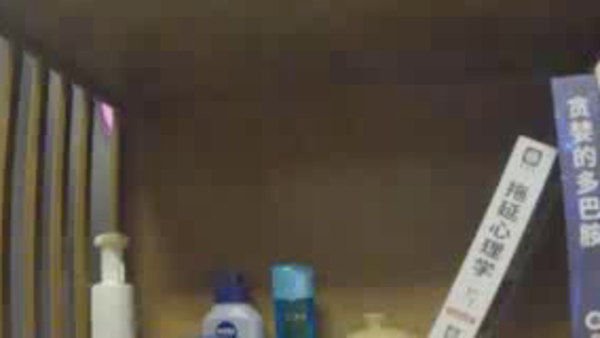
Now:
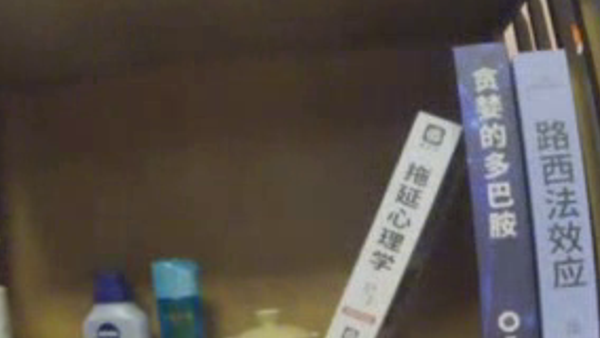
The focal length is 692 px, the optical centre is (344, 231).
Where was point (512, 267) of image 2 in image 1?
[598, 272]
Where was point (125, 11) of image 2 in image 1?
[256, 40]
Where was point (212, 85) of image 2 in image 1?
[330, 109]
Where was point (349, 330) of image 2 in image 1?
[451, 328]
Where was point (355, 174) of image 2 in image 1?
[461, 190]
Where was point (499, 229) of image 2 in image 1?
[588, 238]
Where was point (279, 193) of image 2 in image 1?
[390, 209]
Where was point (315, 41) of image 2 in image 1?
[425, 71]
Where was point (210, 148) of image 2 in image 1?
[327, 167]
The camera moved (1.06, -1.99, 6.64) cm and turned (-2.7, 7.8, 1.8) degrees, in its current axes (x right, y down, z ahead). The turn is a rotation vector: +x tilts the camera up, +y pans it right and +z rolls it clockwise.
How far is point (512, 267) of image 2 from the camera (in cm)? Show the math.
Match in image 1: (598, 272)
Lens distortion: too large to triangulate
Depth by eye ≈ 44.5 cm
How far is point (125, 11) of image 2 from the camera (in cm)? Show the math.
Match in image 1: (256, 40)
Lens distortion: too large to triangulate
Depth by eye ≈ 56.5 cm
